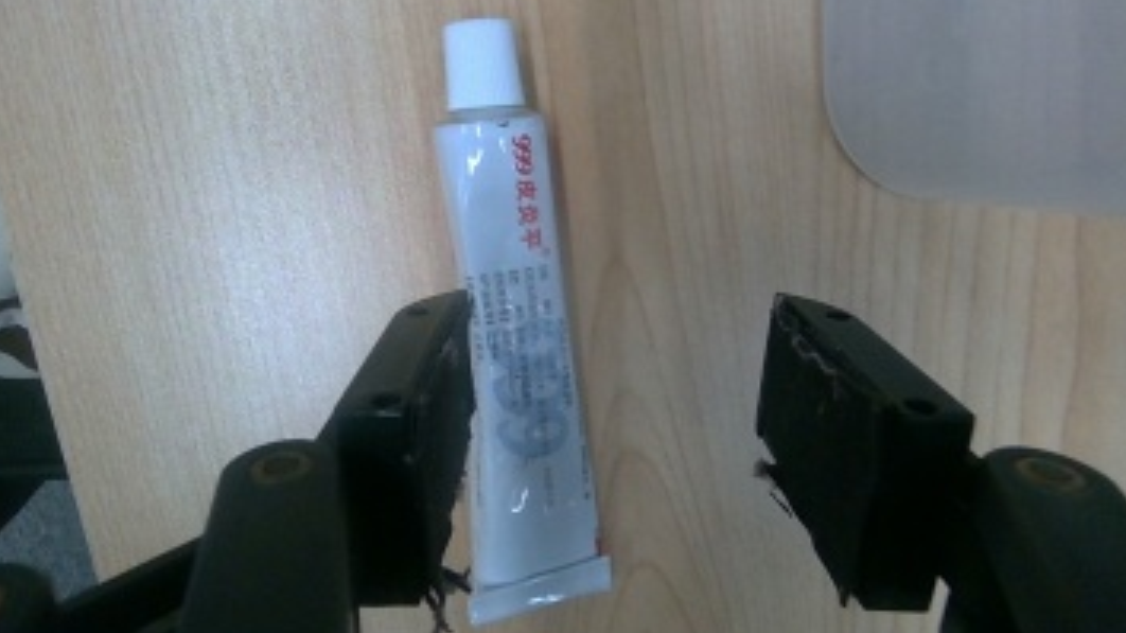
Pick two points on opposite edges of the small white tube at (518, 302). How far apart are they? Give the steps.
Real span ≈ 12.4 cm
Opposite edges: (498, 21), (541, 605)
Span in pixels = √((541 - 498)² + (605 - 21)²) = 586 px
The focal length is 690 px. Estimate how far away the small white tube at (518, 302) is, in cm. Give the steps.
Depth = focal length · real span / span in pixels = 690 · 12.4 / 586 = 14.6 cm
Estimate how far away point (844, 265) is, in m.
0.16
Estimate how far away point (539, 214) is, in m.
0.14
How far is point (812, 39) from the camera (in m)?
0.15
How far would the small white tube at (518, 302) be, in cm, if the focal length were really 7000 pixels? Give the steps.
Depth = focal length · real span / span in pixels = 7000 · 12.4 / 586 = 148.1 cm
